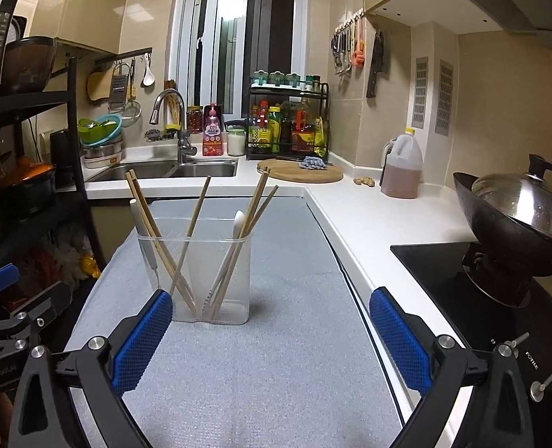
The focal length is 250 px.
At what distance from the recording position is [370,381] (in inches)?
9.97

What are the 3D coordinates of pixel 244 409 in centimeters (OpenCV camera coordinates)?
(-3.5, 21.3, 22.0)

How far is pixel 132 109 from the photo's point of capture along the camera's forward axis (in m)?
1.07

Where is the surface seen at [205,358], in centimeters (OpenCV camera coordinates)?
(-9.3, 18.0, 28.0)

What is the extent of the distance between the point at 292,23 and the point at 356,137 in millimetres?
859

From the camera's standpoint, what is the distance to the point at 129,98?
1041 mm

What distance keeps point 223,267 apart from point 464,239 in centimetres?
61.6

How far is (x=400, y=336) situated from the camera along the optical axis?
82mm

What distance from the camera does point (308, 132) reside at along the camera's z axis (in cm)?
111.6

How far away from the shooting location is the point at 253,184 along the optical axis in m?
0.78

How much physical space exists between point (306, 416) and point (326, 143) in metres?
1.12

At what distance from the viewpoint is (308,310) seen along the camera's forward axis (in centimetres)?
37.3

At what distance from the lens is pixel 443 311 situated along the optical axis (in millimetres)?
290

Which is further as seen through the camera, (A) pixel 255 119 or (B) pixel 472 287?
(A) pixel 255 119

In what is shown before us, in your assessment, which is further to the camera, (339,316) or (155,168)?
(155,168)

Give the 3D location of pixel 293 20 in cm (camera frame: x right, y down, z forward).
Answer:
(10.7, -116.7, 103.3)

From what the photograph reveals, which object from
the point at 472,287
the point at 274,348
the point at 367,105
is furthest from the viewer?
the point at 367,105

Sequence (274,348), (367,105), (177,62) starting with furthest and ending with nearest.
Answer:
(177,62)
(367,105)
(274,348)

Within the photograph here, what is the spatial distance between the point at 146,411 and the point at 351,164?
3.232 ft

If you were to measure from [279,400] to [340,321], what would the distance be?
164 mm

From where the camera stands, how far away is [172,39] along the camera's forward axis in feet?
3.24

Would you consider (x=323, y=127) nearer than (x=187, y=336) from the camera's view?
No

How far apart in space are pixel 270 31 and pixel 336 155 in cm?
82.9
